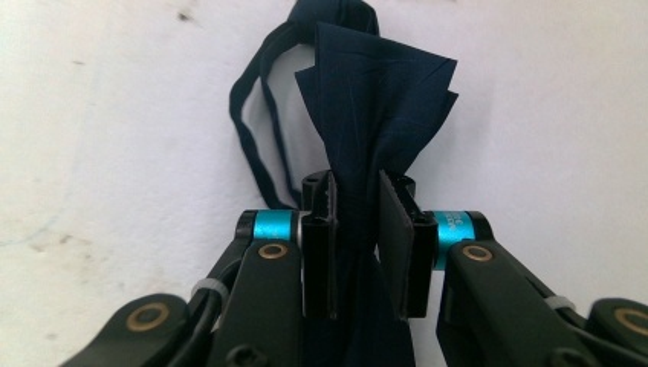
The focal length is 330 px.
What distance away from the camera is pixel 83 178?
15.2 cm

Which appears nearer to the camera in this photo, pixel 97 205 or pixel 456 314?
pixel 456 314

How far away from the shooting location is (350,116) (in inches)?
4.10

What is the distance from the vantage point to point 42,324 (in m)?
0.145

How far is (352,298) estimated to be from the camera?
0.101 m

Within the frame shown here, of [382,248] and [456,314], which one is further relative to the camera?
[382,248]

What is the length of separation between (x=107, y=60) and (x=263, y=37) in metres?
0.079

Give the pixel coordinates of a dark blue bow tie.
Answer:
(375, 100)

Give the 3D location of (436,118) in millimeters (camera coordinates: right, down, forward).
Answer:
(34, -20, 101)

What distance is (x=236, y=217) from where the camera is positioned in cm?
13.8

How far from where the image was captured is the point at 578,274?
0.378ft

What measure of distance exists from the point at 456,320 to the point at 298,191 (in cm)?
7.8

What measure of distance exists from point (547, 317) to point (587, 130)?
10.1 centimetres

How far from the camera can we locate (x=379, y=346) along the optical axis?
0.100m

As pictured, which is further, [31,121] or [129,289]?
[31,121]

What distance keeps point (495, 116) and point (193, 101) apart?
12.7 cm

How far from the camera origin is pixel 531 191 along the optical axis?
121 millimetres

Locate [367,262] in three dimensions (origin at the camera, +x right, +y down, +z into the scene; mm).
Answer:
(13, 24, 101)
